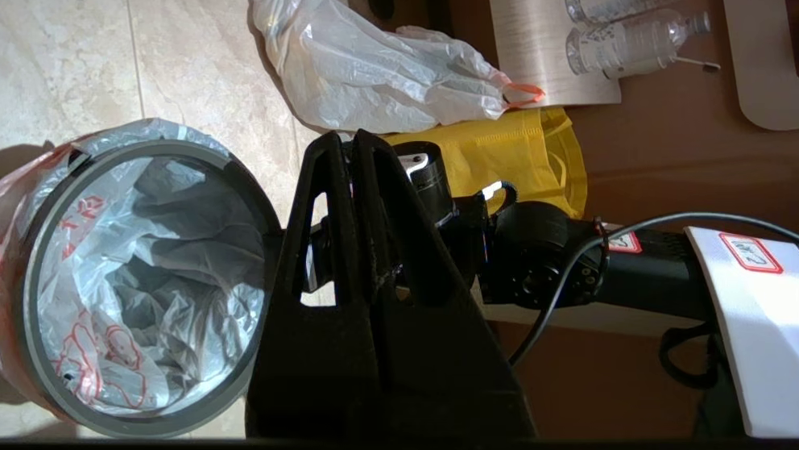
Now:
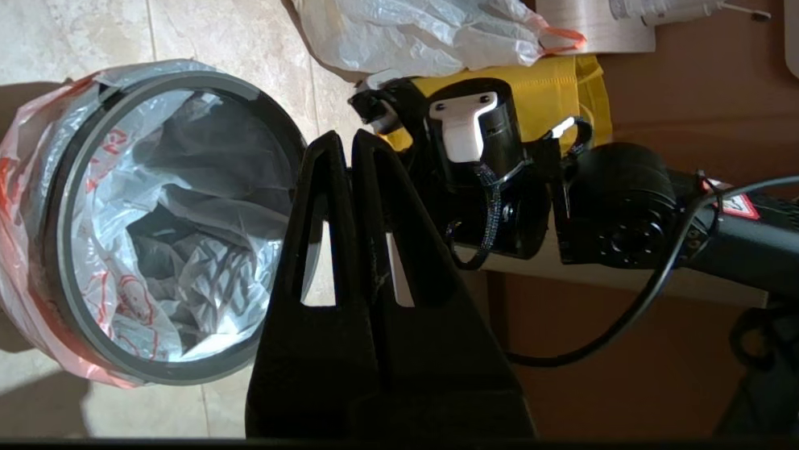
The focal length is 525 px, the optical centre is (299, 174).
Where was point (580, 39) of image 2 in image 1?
[539, 93]
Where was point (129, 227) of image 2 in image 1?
[108, 278]
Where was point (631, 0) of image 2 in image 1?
[587, 56]
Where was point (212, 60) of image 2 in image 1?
[198, 123]
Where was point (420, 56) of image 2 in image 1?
[396, 113]
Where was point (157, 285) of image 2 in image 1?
[140, 334]
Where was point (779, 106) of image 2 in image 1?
[740, 149]
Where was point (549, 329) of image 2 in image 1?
[546, 379]
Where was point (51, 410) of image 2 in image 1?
out of view
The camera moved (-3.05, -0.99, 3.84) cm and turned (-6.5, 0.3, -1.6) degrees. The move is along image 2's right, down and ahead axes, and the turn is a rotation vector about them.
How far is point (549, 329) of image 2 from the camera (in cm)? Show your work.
In image 1: (546, 379)
Lens distortion: small
Without the rotation = (546, 379) rotated by (6.5, -0.3, 1.6) degrees = (529, 319)
Parallax in x = 529 - 549 = -20 px
Pixels from centre = 529 - 299 = 230 px
Depth = (focal length * move right - pixels from centre * move ahead) / parallax = (525 * (-3.05) - 230 * 3.84) / (-20) = (-1601.25 - 883.2) / (-20) = -2484.45 / (-20) = 124.2 cm
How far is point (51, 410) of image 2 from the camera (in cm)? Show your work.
In image 1: out of view, so can't triangulate
Estimated depth ≈ 61.8 cm
